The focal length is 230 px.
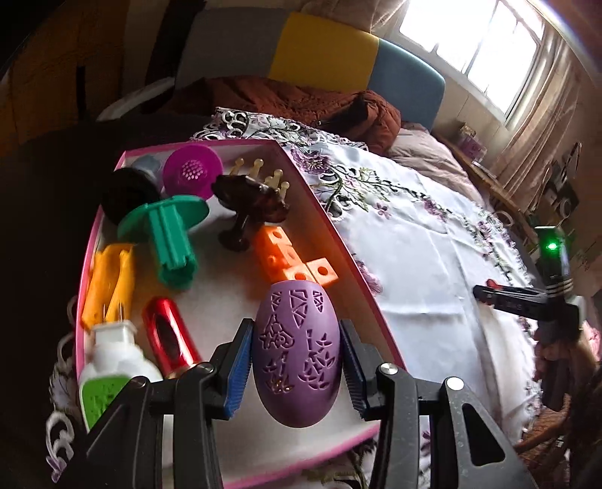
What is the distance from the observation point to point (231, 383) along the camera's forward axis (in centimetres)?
7.0

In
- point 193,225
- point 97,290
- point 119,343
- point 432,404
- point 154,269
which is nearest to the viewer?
point 432,404

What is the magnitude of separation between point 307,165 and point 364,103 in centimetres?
47.1

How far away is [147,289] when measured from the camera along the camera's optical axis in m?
0.141

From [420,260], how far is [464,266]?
11.0 cm

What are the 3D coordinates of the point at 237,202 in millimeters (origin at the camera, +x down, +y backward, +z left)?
(-45, -165, 44)

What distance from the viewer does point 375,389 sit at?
67 millimetres

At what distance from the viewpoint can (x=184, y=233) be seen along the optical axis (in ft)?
0.471

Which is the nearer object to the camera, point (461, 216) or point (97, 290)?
point (97, 290)

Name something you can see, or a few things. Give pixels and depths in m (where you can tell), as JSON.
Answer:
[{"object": "wide flange", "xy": [167, 233], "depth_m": 0.133}, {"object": "green label", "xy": [103, 396]}, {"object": "white floor", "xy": [401, 263], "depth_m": 0.234}, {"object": "shiny red metallic cylinder", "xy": [171, 335], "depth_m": 0.111}, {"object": "magenta strainer cup", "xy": [194, 171], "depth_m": 0.189}, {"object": "black round disc", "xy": [130, 194], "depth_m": 0.145}]

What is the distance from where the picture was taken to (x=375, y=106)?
562 millimetres

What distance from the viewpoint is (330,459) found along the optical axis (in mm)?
108

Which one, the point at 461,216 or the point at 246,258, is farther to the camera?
the point at 461,216

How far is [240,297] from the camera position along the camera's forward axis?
16.0 centimetres

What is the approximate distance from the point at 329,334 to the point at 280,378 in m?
0.028

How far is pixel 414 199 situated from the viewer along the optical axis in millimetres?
348

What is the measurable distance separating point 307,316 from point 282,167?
195mm

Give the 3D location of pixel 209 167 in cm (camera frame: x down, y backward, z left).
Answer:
(-8.8, -19.0, 7.9)
